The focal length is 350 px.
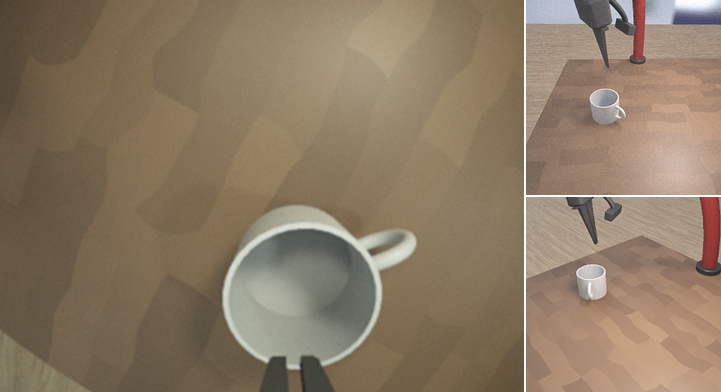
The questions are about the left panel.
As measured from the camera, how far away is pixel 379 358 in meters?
0.27

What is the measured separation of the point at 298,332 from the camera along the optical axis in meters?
0.24

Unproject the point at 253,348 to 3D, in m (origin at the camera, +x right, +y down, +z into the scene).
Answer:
(-0.005, 0.091, 0.195)

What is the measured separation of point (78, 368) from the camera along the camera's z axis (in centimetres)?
28.5

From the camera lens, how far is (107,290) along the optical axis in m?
0.28

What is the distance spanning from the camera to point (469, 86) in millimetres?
247

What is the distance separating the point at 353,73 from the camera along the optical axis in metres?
0.25

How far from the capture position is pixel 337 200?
26.0 centimetres

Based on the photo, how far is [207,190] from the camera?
26.3cm

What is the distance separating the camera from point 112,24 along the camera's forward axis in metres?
0.25
